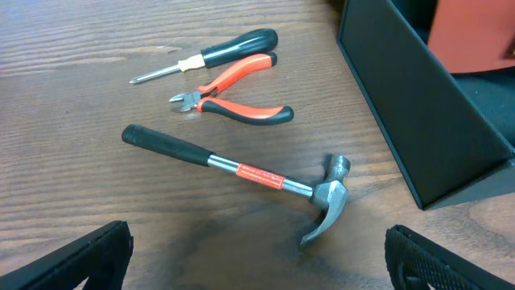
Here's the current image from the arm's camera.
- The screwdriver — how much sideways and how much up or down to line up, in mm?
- That's 3 millimetres to the left and 51 millimetres up.
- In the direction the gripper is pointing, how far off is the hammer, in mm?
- About 69 millimetres.
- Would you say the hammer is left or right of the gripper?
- Should be right.
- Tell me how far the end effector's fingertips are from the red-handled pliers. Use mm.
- That's about 130 millimetres.
